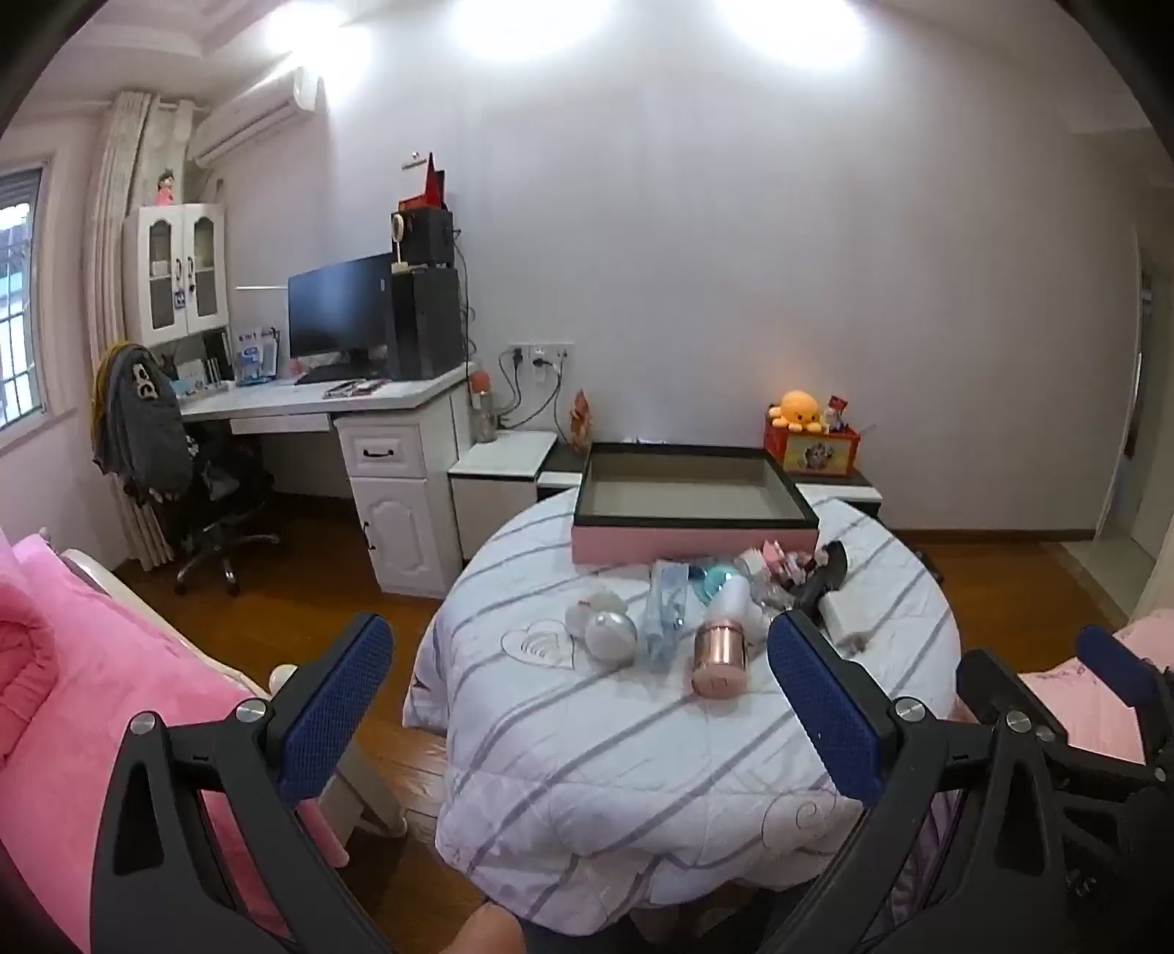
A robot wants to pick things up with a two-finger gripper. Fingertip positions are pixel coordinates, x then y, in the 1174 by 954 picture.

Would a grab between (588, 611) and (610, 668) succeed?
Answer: Yes

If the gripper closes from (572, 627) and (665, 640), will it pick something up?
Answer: No

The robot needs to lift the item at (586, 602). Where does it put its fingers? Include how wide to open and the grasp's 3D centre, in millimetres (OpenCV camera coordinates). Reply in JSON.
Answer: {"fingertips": [[594, 664], [636, 613]], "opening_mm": 76, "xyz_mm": [36, 134, 377]}

